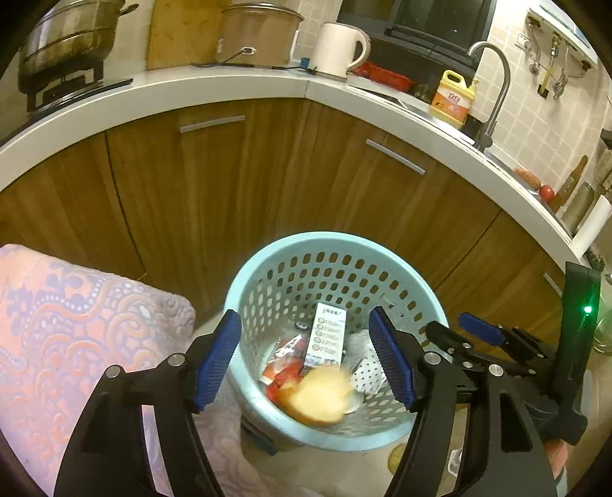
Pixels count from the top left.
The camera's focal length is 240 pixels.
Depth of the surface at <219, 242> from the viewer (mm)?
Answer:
~614 mm
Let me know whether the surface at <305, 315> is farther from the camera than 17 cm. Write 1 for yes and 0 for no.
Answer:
1
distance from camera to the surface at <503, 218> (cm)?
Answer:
~33.8 cm
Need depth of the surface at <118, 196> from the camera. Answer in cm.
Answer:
~29.8 cm
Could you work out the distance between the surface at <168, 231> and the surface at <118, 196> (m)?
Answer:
~0.156 m
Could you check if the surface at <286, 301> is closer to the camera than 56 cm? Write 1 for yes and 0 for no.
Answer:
1
